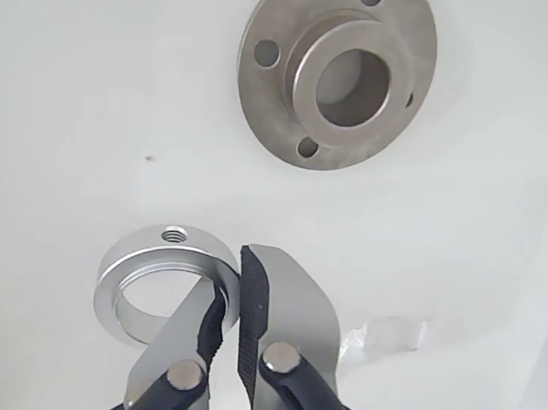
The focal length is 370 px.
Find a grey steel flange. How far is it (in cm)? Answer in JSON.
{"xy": [351, 13], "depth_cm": 8.5}
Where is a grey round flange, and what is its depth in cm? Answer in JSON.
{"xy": [157, 248], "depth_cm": 11.6}
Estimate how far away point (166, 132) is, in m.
0.116
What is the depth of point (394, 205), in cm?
13.4
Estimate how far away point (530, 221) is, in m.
0.140
